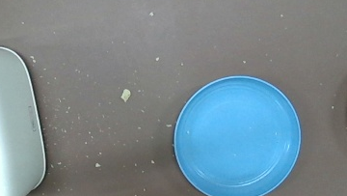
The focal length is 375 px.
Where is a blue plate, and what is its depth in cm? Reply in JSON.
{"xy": [236, 136], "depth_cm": 59.8}
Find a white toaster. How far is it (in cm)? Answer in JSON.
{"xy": [5, 115], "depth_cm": 46.0}
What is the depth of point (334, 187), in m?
0.615
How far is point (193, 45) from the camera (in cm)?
58.7
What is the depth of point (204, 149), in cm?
59.8
